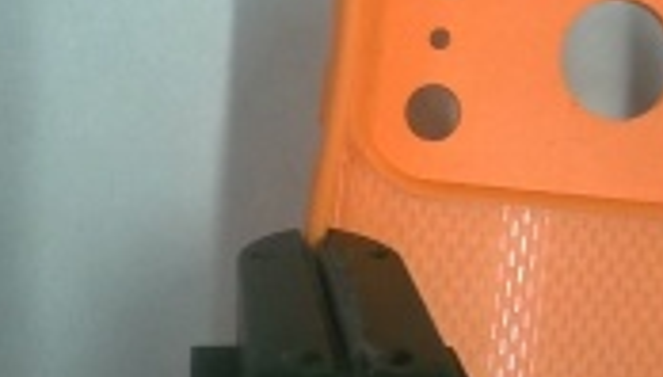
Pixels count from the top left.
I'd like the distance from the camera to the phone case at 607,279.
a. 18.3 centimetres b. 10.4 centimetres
b. 10.4 centimetres
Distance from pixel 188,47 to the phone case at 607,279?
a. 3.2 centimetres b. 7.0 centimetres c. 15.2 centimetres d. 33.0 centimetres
b. 7.0 centimetres
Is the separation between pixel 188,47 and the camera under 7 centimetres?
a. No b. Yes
a. No
